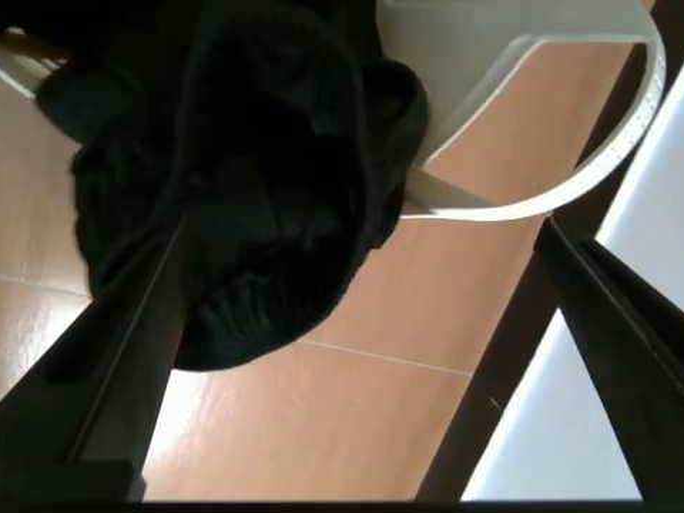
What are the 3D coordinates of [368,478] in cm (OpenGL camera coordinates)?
(4.5, -36.9, -76.9)

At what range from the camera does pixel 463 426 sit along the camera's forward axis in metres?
0.760

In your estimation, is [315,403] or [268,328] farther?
[315,403]

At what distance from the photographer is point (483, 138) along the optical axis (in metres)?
0.631

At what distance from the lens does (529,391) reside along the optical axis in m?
0.665

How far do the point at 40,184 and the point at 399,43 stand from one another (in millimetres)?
427

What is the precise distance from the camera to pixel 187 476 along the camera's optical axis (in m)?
0.690

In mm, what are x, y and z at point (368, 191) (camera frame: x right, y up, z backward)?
(12, 29, -203)

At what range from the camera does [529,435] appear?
2.126 ft

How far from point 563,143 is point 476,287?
0.241 metres

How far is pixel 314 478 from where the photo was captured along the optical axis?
2.440ft

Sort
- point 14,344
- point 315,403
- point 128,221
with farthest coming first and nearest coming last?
point 315,403
point 14,344
point 128,221

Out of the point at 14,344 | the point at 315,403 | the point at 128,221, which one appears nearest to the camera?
the point at 128,221

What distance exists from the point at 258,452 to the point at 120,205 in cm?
58.7

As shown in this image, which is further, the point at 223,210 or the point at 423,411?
the point at 423,411

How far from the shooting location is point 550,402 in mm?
629

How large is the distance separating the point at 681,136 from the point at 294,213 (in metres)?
0.546

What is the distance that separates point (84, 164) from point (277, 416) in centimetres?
54.6

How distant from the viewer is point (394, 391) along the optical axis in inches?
28.62

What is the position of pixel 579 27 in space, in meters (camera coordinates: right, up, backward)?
(0.135, 0.130, -0.261)

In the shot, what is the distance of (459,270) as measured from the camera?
2.257 ft

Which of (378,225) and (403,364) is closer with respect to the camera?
(378,225)

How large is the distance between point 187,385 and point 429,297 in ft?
1.207
